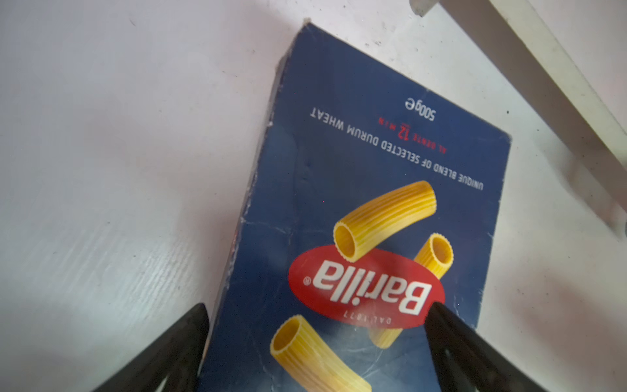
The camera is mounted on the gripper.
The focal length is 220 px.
Lining the jaws up with the wide rigatoni box seen at 373,170 requires a translation of 2.9 centimetres right and 4.9 centimetres up.
The remaining forward travel before the fingers are even with the wide rigatoni box seen at 373,170 is 3.7 centimetres.
